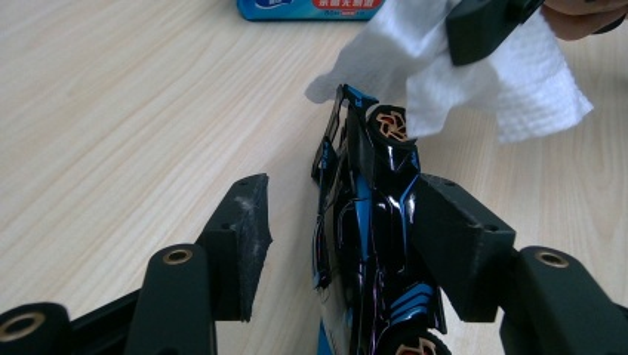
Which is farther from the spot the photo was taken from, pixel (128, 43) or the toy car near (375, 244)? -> pixel (128, 43)
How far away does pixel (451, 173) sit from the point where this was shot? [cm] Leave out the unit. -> 20.4
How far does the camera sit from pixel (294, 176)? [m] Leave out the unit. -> 0.196
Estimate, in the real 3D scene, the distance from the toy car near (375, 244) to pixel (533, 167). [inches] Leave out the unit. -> 7.0
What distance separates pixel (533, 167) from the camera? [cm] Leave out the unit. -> 21.0
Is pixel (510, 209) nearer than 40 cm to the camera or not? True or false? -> True
